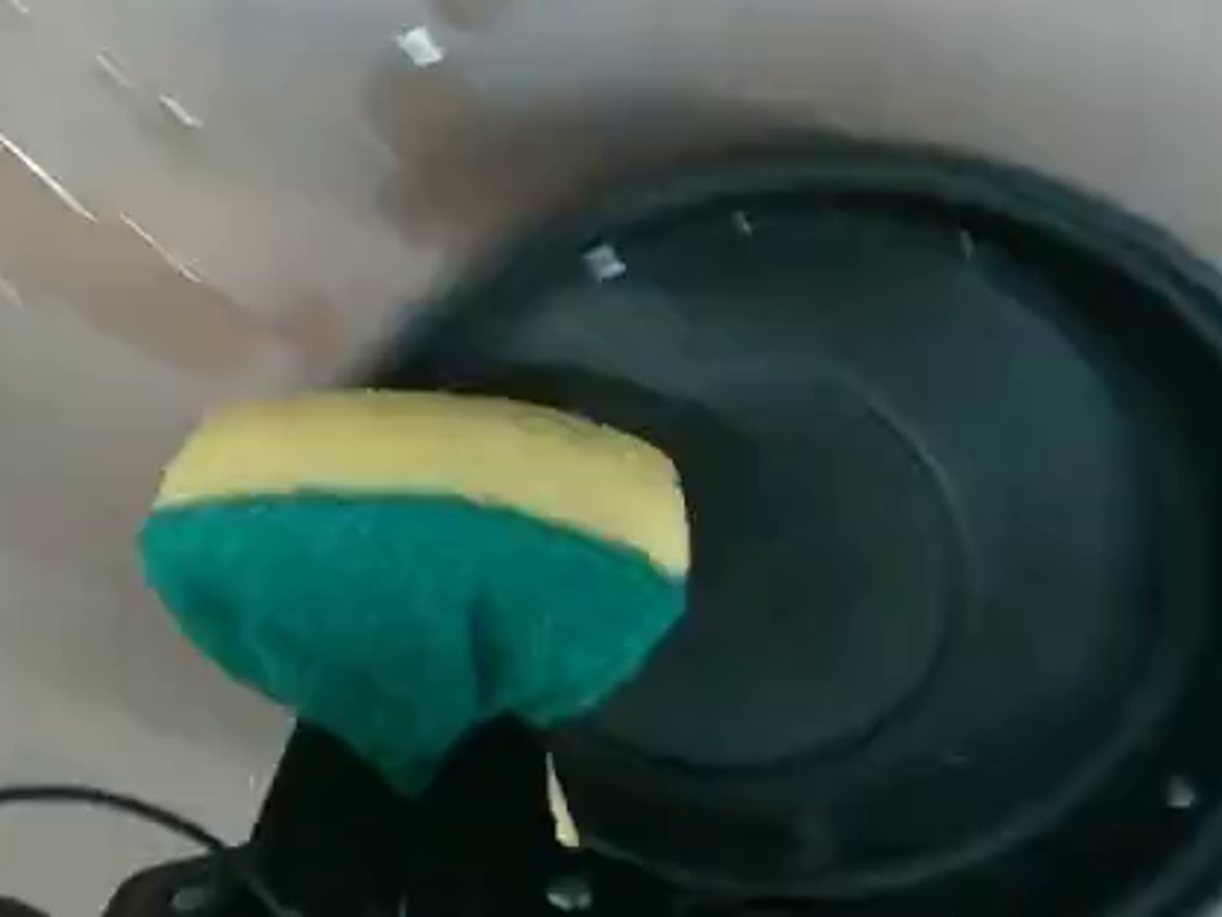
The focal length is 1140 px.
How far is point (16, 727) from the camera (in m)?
0.247
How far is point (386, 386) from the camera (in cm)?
17.9
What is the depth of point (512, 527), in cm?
13.7
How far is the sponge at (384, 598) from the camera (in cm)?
14.9
